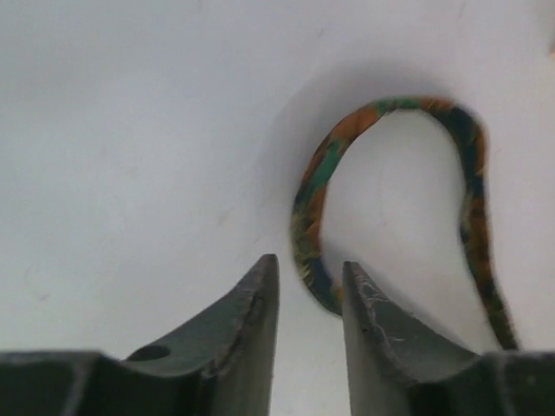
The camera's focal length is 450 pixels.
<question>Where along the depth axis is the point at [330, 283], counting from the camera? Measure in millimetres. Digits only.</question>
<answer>267</answer>
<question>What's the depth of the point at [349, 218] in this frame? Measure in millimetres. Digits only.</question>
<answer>280</answer>
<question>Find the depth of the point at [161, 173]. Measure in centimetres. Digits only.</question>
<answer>24.0</answer>
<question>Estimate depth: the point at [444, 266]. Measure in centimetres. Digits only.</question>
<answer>30.7</answer>
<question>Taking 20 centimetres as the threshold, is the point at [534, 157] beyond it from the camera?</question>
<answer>Yes.</answer>
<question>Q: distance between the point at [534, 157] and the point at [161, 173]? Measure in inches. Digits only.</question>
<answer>11.3</answer>
